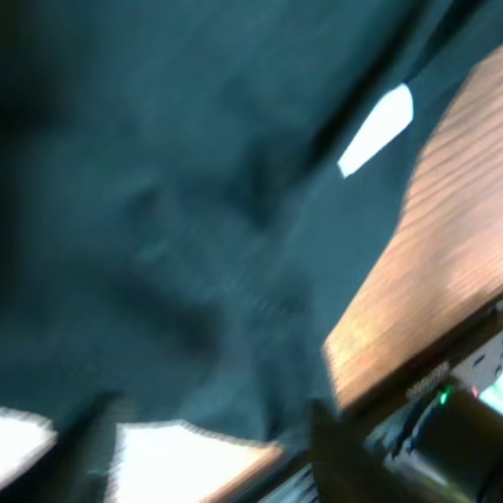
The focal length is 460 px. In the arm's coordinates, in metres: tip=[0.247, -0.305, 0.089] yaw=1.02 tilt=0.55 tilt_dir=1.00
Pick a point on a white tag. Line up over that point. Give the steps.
White tag: at (390, 118)
Where the gripper would land: (84, 249)
Error right in the image ≈ 0.158 m
Error up in the image ≈ 0.033 m
Image right, in the arm's axes = (cos(yaw), sin(yaw)) = (cos(1.02), sin(1.02)) = (0.523, 0.852)
Image up, in the arm's axes = (-sin(yaw), cos(yaw)) = (-0.852, 0.523)
Move = error right × image right + error up × image up = 0.158 × (0.523, 0.852) + 0.033 × (-0.852, 0.523) = (0.055, 0.152) m
Target = tip + move = (0.247, -0.305) + (0.055, 0.152) = (0.302, -0.153) m
Distance to move = √(0.055² + 0.152²) = 0.162 m
Lined up already (within 0.02 m)? 0.162 ≥ 0.02, so no
